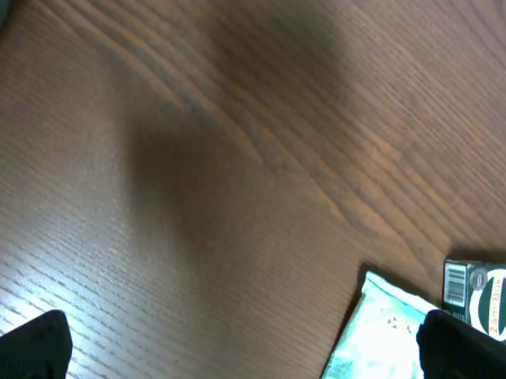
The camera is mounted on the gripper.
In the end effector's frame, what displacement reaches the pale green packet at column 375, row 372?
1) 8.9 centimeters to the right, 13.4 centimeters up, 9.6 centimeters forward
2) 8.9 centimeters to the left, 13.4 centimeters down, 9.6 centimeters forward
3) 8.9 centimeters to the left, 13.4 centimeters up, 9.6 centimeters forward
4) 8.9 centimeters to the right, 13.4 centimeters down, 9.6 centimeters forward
4)

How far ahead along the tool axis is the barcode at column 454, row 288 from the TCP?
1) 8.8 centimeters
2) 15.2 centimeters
2)

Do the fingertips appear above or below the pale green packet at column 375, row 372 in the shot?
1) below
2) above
2)

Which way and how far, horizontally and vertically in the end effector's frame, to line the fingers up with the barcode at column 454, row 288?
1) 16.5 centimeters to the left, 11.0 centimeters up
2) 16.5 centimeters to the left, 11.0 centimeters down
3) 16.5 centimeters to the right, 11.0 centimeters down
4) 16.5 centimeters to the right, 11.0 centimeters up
3)

